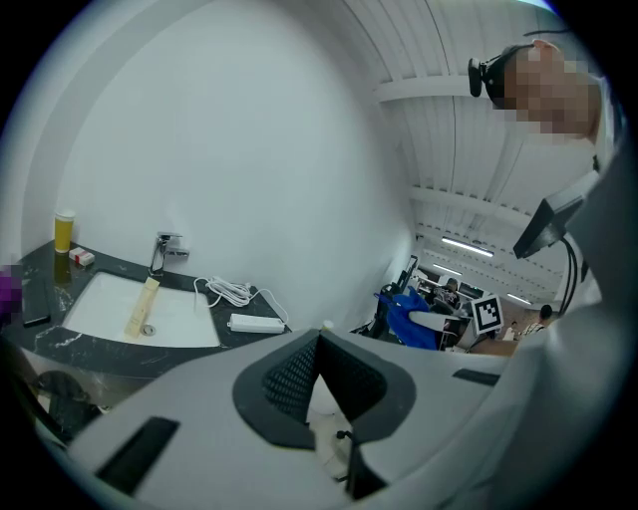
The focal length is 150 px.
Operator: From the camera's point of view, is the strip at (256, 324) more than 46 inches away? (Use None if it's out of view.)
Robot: Nope
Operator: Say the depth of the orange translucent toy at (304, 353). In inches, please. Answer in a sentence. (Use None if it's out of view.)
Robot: None
